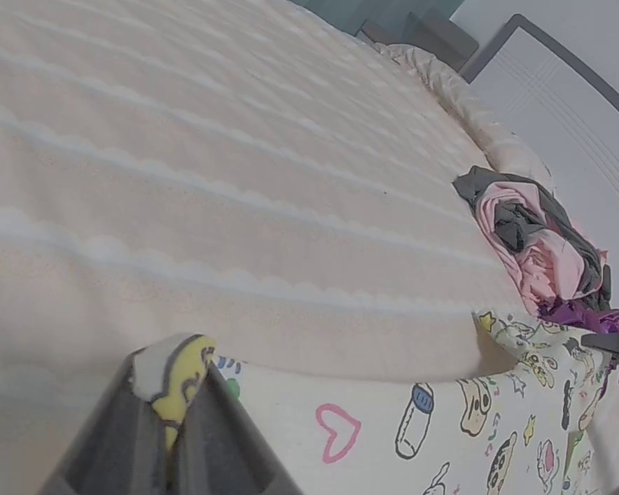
### Please report the distance between the lens and pixel column 332, row 129.
473mm

### Please report the distance between the lens and pixel column 309, row 308.
261mm

### Please report the distance between the lens and pixel column 2, row 124.
160mm

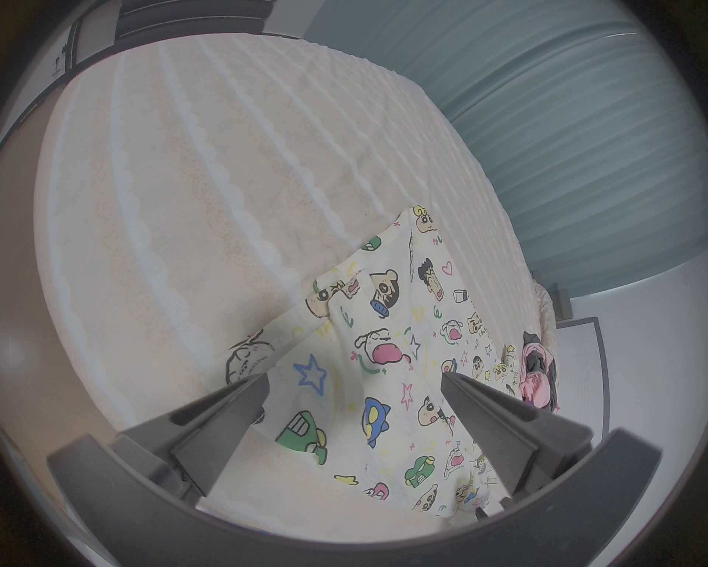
### Please report the distance between the lens and pixel column 269, row 397.
103mm

### Please report the distance between the lens and pixel column 390, row 288.
193mm

### Please report the distance between the lens and pixel column 222, row 366.
95mm

